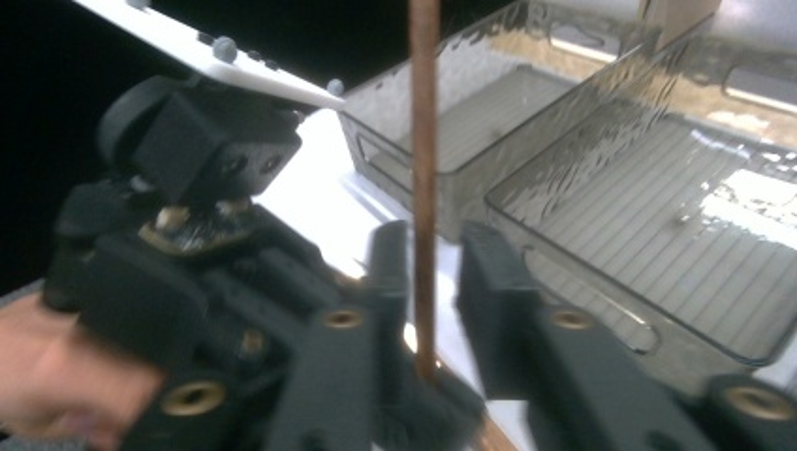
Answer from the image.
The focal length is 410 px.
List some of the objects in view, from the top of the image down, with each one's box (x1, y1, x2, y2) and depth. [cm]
- clear plastic tray: [340, 2, 658, 241], 47.5 cm
- clear plastic tray: [487, 38, 797, 391], 31.1 cm

